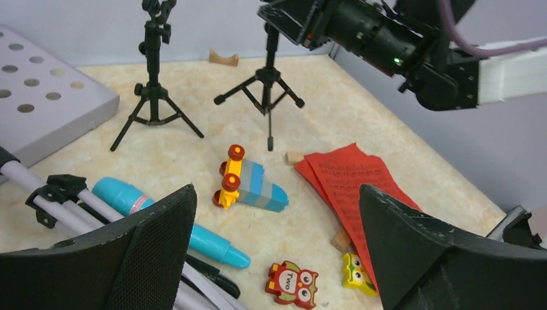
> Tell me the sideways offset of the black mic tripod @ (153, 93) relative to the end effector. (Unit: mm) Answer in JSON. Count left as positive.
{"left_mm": 207}
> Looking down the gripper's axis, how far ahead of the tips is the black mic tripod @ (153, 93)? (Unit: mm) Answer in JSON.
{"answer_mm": 292}
